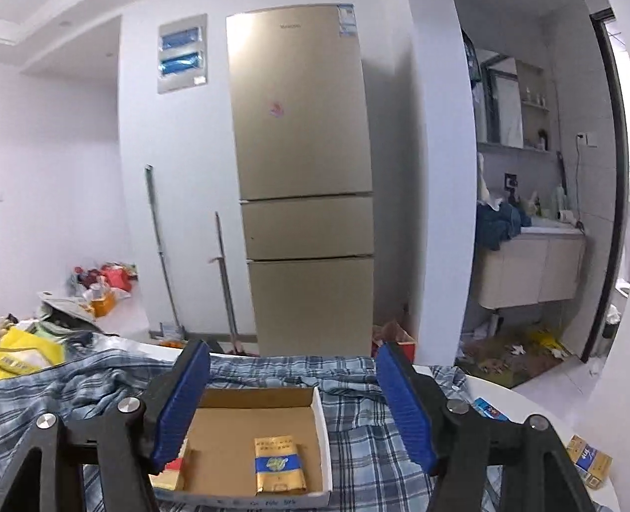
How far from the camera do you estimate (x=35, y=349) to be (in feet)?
1.328

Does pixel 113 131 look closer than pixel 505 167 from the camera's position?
No

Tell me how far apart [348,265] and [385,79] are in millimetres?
1079

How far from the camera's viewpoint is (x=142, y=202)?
5.511 ft

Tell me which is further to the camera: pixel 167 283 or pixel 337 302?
pixel 167 283

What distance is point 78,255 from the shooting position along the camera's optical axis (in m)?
2.466

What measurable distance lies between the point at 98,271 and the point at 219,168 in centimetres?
205.4

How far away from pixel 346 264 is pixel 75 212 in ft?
9.308

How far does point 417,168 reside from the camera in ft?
4.320

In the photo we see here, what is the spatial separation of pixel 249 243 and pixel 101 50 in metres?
2.419

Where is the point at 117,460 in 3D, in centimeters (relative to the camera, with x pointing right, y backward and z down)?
(-4.4, -4.7, 4.7)

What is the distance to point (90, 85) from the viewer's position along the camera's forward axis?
7.527ft

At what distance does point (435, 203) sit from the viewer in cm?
122.2

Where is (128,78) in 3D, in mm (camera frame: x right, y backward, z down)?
(-1160, -1449, -1155)

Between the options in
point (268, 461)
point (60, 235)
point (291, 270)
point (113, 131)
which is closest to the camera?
point (268, 461)

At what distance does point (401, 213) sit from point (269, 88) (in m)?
0.971

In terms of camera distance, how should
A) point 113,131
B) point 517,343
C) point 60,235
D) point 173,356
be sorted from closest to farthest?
1. point 173,356
2. point 517,343
3. point 60,235
4. point 113,131

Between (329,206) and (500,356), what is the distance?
1.408 metres

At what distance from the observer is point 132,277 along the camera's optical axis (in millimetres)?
2962

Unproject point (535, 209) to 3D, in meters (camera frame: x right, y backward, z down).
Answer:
(1.416, -1.567, -0.304)

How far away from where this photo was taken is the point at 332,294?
1.273 meters

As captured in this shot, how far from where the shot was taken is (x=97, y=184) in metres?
2.665

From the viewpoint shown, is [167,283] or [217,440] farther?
[167,283]
